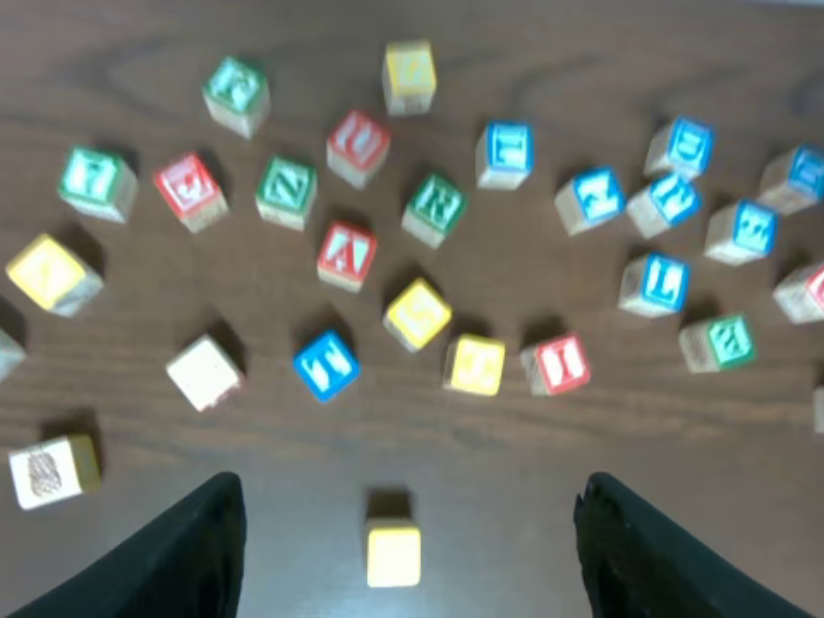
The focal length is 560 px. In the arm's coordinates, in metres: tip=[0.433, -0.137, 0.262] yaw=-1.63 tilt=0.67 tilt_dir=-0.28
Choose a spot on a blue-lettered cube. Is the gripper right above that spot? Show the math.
Blue-lettered cube: at (325, 363)
Going straight down, the gripper lands at: (332, 442)
Offset right in the image ~ -0.007 m
Offset up in the image ~ 0.047 m
Image right, in the arm's axes = (cos(yaw), sin(yaw)) = (cos(-1.63), sin(-1.63)) = (-0.059, -0.998)
Image up, in the arm's axes = (-sin(yaw), cos(yaw)) = (0.998, -0.059)
Move = offset right * image right + offset up * image up = -0.007 * (-0.059, -0.998) + 0.047 * (0.998, -0.059) = (0.047, 0.004) m
New position = tip + move = (0.433, -0.137) + (0.047, 0.004) = (0.480, -0.133) m
Length of the move = sqrt(0.047**2 + 0.004**2) = 0.047 m
Lined up (within 0.02 m)? 0.047 >= 0.02, so no
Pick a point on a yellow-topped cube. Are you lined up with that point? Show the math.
Yellow-topped cube: at (416, 316)
Going straight down, the gripper lands at: (332, 442)
Offset right in the image ~ 0.048 m
Offset up in the image ~ 0.076 m
Image right, in the arm's axes = (cos(yaw), sin(yaw)) = (cos(-1.63), sin(-1.63)) = (-0.059, -0.998)
Image up, in the arm's axes = (-sin(yaw), cos(yaw)) = (0.998, -0.059)
Move = offset right * image right + offset up * image up = 0.048 * (-0.059, -0.998) + 0.076 * (0.998, -0.059) = (0.073, -0.052) m
New position = tip + move = (0.433, -0.137) + (0.073, -0.052) = (0.506, -0.189) m
Length of the move = sqrt(0.073**2 + (-0.052)**2) = 0.090 m
Lined up (within 0.02 m)? 0.090 >= 0.02, so no
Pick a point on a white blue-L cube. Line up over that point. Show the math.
White blue-L cube: at (503, 148)
Going straight down, the gripper lands at: (332, 442)
Offset right in the image ~ 0.104 m
Offset up in the image ~ 0.189 m
Image right, in the arm's axes = (cos(yaw), sin(yaw)) = (cos(-1.63), sin(-1.63)) = (-0.059, -0.998)
Image up, in the arm's axes = (-sin(yaw), cos(yaw)) = (0.998, -0.059)
Move = offset right * image right + offset up * image up = 0.104 * (-0.059, -0.998) + 0.189 * (0.998, -0.059) = (0.182, -0.115) m
New position = tip + move = (0.433, -0.137) + (0.182, -0.115) = (0.615, -0.252) m
Length of the move = sqrt(0.182**2 + (-0.115)**2) = 0.215 m
Lined up to begin with (within 0.02 m)? 0.215 >= 0.02, so no
